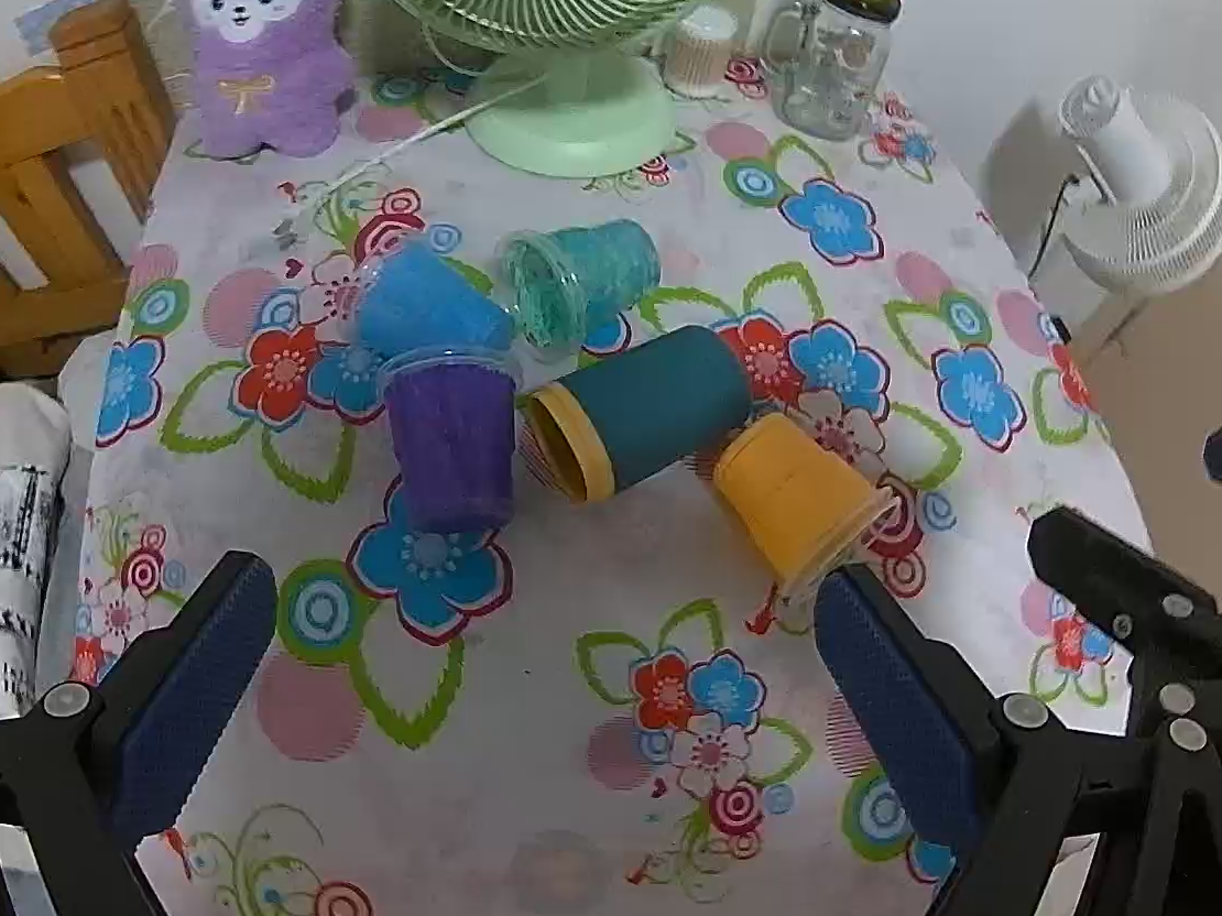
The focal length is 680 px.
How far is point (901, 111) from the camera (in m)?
0.578
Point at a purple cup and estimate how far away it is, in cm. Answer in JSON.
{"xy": [453, 401], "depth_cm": 31.9}
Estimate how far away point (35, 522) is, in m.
0.452
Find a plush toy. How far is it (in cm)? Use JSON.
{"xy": [274, 68], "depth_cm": 44.3}
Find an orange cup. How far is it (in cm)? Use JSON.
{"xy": [800, 501], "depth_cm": 30.0}
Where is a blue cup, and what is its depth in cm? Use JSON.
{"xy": [422, 302], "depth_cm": 35.8}
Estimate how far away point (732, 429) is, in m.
0.385
